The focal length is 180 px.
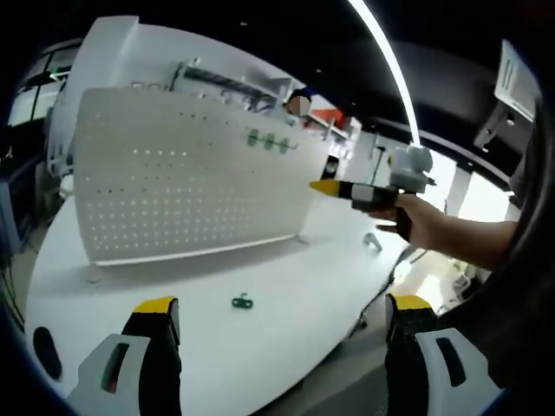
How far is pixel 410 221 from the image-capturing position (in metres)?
0.232

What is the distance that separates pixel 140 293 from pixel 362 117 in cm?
541.6

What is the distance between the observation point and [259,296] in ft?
1.248

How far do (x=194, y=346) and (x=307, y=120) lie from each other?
4062 mm

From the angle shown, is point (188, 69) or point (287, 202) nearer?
point (287, 202)

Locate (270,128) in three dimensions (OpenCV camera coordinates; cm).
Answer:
(-2.3, -20.7, 42.5)

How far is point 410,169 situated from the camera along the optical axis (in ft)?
0.697

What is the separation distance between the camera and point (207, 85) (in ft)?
6.833

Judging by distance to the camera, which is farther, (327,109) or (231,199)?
(327,109)

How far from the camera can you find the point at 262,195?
1.665 ft

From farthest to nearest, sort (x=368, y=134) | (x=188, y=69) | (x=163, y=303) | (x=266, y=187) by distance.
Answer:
(x=368, y=134) > (x=188, y=69) > (x=266, y=187) > (x=163, y=303)

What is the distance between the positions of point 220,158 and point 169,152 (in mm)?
116

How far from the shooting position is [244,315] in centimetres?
31.9

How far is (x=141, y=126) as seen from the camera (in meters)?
0.233

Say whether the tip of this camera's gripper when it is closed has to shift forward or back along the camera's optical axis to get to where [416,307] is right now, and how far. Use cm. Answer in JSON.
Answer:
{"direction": "back", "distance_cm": 5.2}

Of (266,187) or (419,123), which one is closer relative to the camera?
(266,187)

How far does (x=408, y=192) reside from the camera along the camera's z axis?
225mm

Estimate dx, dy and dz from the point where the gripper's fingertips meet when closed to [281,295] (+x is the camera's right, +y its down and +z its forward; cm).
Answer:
(0.5, 14.7, 27.7)

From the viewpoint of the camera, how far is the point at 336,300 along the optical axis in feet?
1.403

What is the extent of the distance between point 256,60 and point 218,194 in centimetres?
320.5

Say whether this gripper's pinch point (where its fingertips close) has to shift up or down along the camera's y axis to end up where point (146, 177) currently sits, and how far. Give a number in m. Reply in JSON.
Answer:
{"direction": "up", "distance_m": 0.117}

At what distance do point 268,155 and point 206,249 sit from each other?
0.296 meters

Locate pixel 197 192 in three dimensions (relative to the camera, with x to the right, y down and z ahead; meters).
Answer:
(-0.183, -0.042, 0.375)

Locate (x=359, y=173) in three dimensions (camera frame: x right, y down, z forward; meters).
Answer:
(2.200, -1.061, 4.723)

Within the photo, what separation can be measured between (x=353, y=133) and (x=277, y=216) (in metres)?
4.856

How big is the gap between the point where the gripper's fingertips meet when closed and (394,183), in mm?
221

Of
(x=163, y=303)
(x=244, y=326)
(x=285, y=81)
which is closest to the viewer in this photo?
(x=163, y=303)
